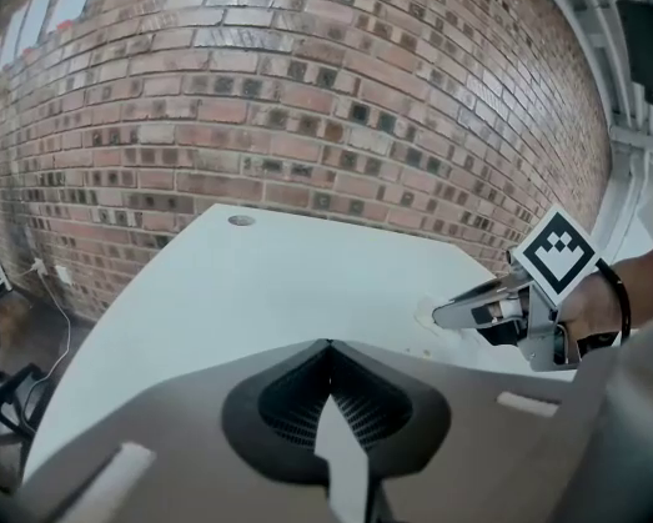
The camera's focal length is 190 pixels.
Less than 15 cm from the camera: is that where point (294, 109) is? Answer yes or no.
No
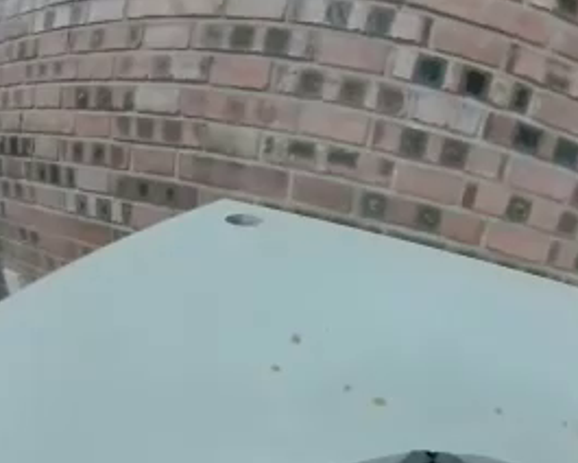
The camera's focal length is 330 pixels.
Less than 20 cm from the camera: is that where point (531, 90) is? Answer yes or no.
No
